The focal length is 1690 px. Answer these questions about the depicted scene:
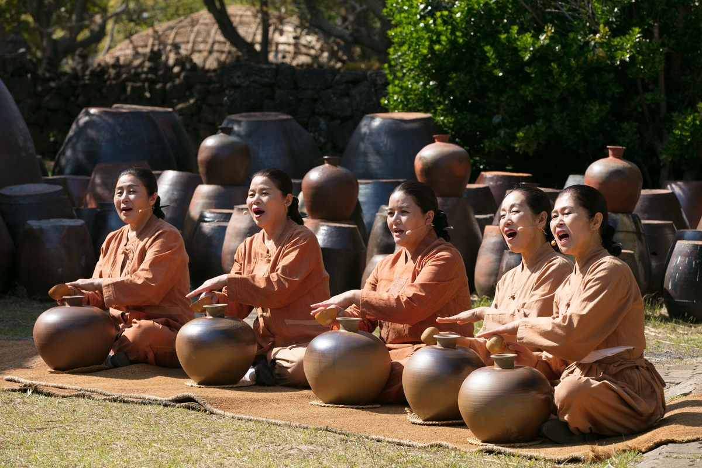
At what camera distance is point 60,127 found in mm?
30703

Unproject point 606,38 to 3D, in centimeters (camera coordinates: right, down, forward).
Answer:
(254, -194, 1684)

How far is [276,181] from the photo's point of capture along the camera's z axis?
365 inches

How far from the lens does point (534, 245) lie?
7.85 meters

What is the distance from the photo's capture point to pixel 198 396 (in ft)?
26.0

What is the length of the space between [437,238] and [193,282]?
256 inches

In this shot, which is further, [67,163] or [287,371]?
[67,163]

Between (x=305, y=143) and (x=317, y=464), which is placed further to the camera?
(x=305, y=143)

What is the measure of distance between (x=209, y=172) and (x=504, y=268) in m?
4.09

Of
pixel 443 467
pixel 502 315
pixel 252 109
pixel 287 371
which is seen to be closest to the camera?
pixel 443 467

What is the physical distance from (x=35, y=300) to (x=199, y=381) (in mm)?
6134

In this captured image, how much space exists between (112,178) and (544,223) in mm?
10640

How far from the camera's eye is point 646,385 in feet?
22.6

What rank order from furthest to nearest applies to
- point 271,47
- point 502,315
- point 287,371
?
point 271,47
point 287,371
point 502,315

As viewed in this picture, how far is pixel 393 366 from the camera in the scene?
8.29 metres

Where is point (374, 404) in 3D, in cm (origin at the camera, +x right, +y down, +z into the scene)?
(11, 82, 815)

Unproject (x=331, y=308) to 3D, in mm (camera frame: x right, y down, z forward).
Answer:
(-94, 358, 8117)

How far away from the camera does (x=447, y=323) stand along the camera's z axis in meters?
8.45

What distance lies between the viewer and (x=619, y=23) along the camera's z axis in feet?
57.3

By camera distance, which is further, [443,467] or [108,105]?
[108,105]

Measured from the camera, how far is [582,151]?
17.9 m

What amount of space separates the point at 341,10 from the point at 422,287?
92.0 ft

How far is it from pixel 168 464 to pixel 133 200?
3699 millimetres
